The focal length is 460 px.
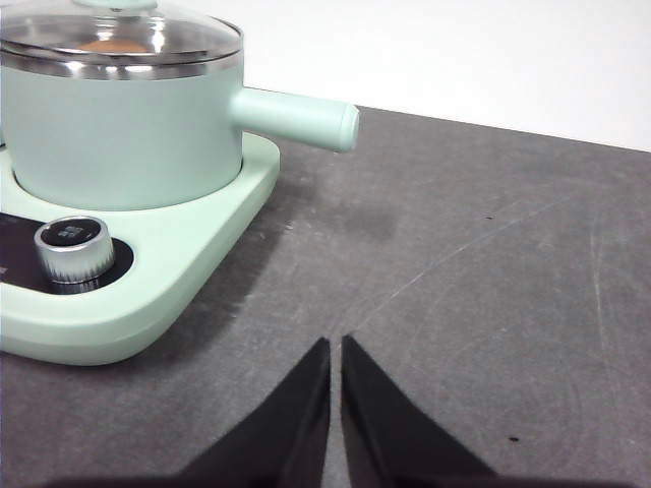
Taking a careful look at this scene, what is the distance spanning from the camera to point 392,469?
67 mm

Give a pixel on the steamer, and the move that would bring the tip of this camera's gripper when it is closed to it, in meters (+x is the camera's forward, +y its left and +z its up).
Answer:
[123, 133], offset (0.134, 0.118, 0.090)

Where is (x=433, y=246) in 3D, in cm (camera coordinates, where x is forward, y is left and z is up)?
(38.9, -8.5, -0.3)

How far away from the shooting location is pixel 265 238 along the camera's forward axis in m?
0.373

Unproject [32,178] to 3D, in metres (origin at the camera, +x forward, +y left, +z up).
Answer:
(0.280, 0.183, 0.039)

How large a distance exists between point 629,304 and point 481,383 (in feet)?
0.530

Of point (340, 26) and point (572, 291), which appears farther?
point (340, 26)

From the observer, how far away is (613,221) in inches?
18.19

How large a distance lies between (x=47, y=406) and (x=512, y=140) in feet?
1.991

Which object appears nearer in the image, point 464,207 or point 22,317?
point 22,317

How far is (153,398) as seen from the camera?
0.784ft

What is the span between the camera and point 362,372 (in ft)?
0.324

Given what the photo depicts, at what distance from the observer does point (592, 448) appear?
0.789ft

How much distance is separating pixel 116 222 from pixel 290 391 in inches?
8.73

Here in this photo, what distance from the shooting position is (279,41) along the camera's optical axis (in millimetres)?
681

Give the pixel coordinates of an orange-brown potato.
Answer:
(112, 44)

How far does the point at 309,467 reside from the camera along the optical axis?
87mm

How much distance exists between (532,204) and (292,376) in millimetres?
439

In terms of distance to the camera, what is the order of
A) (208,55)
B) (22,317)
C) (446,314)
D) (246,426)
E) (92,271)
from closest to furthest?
1. (246,426)
2. (22,317)
3. (92,271)
4. (208,55)
5. (446,314)
